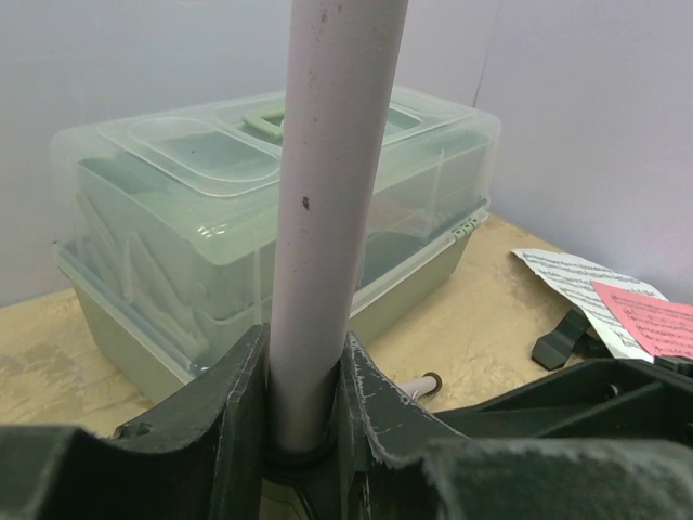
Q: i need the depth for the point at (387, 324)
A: Close to 49.5 cm.
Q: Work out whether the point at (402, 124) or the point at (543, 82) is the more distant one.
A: The point at (543, 82), I'd say.
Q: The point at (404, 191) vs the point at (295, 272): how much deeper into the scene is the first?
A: Roughly 29.8 cm.
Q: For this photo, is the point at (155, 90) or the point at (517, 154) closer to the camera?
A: The point at (155, 90) is the nearer one.
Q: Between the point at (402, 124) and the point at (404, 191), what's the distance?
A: Roughly 10.2 cm in a straight line.
